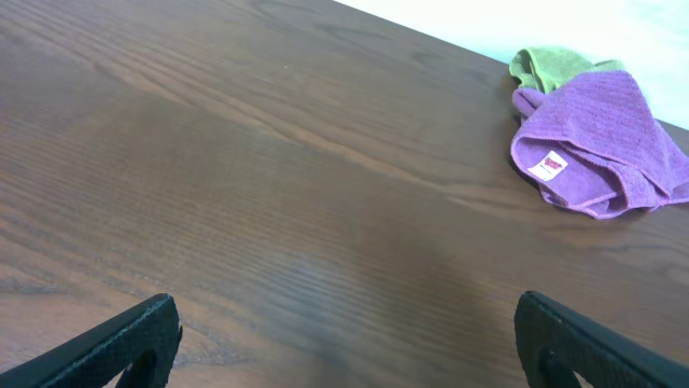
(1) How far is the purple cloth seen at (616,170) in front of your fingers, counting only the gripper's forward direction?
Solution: 244 mm
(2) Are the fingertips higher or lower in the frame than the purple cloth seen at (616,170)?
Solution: Lower
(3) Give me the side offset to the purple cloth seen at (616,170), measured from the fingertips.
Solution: Right 265 mm
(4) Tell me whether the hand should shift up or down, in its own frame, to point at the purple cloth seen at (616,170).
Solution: Down
